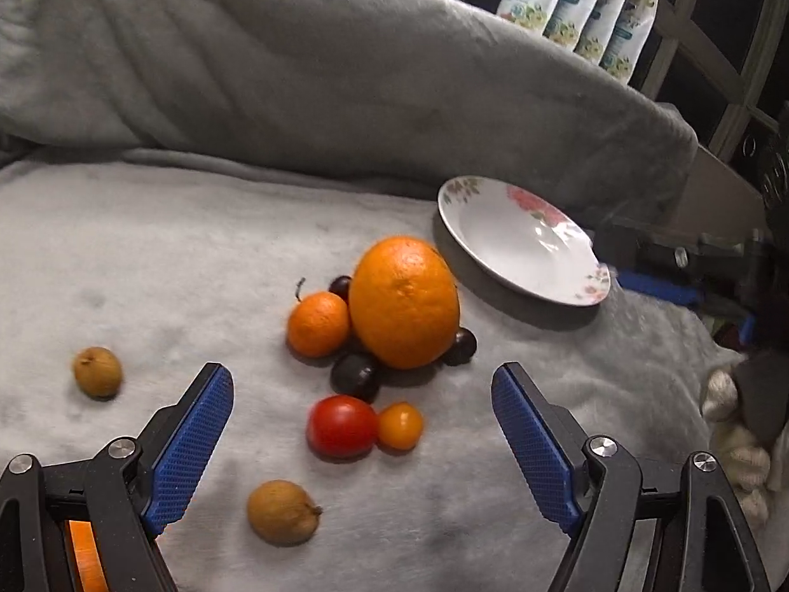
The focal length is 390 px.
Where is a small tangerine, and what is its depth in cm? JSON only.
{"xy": [318, 325], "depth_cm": 19.8}
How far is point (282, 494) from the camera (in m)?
0.129
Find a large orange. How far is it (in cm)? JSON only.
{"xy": [405, 300], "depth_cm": 18.6}
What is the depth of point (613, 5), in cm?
40.6
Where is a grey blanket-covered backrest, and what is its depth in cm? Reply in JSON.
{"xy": [308, 62], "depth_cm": 27.7}
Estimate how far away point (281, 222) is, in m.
0.297
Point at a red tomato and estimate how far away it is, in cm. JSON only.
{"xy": [340, 424], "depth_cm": 16.1}
